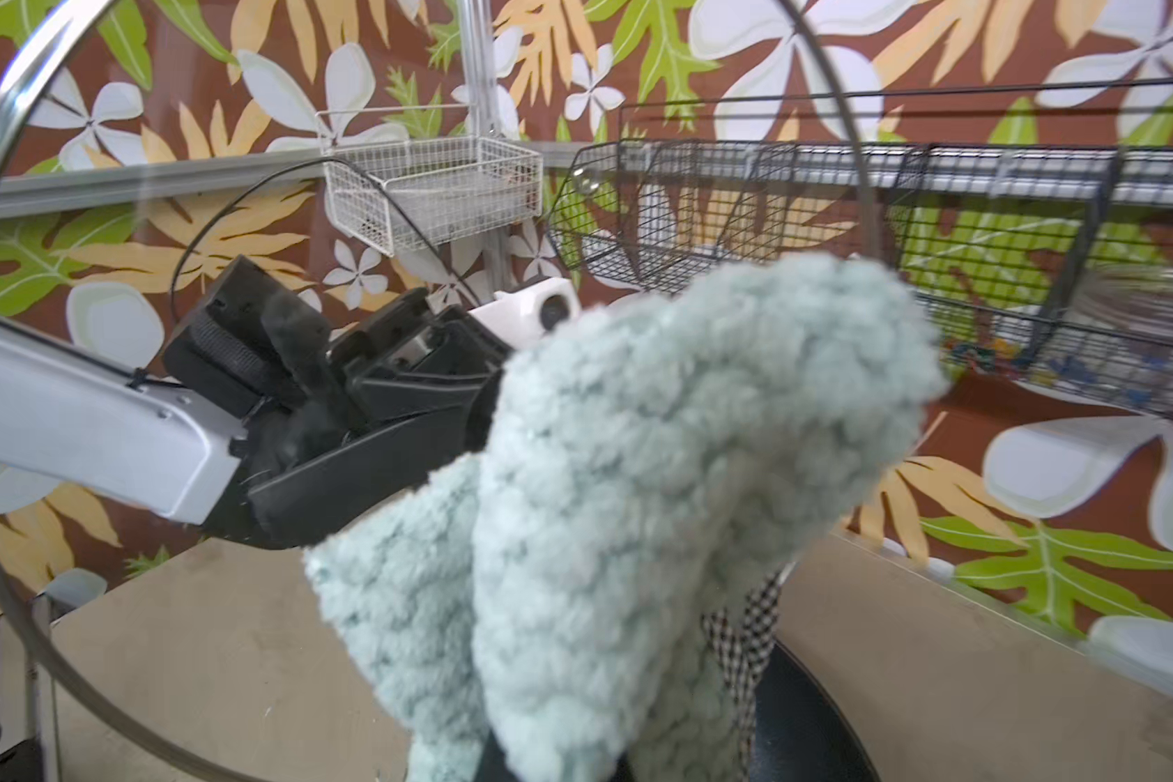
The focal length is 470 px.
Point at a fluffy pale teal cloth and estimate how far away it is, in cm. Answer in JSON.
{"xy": [700, 422], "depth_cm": 5.8}
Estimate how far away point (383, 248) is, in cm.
58.0
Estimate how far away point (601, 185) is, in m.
0.678
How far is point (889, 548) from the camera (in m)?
0.579
